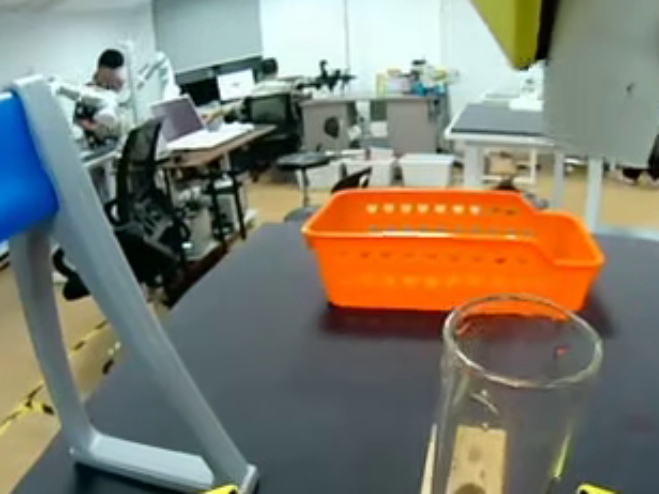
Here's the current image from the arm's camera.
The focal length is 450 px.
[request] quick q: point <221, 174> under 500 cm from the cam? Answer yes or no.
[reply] Yes
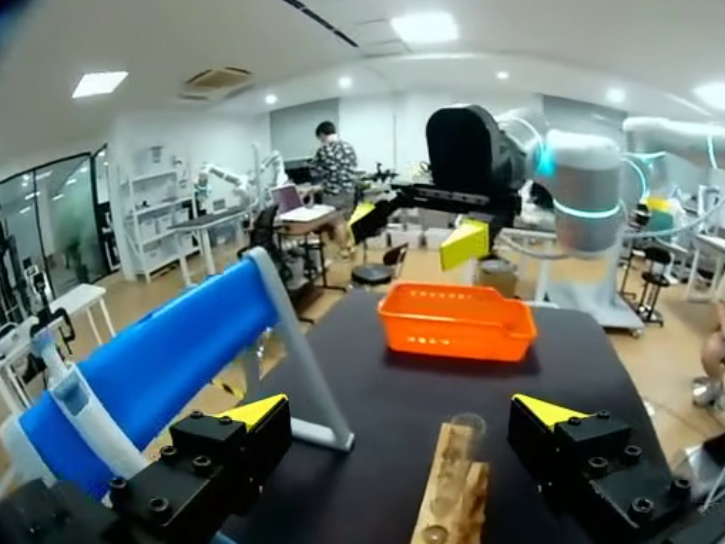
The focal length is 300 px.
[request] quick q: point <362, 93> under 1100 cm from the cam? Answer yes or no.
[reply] Yes
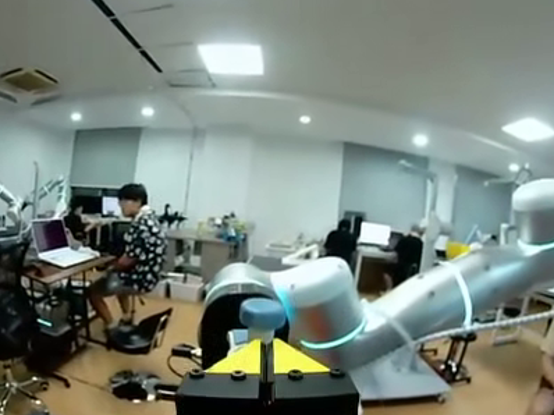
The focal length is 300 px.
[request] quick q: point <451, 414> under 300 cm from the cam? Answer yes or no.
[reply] Yes
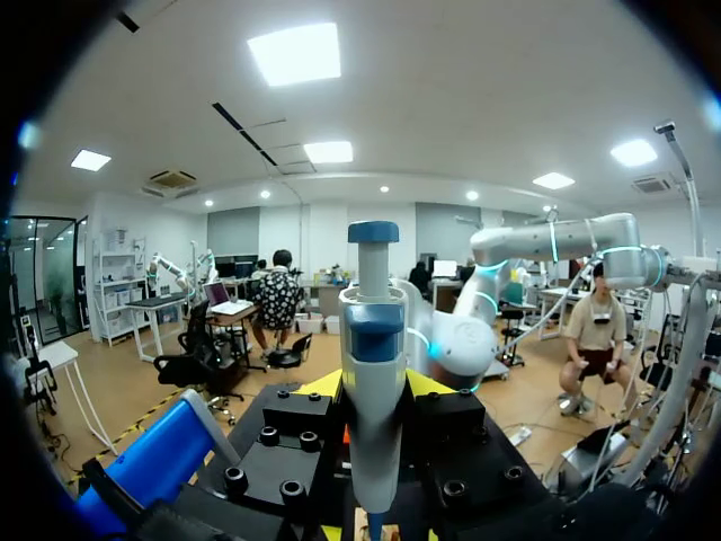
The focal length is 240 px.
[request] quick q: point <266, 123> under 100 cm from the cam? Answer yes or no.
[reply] No
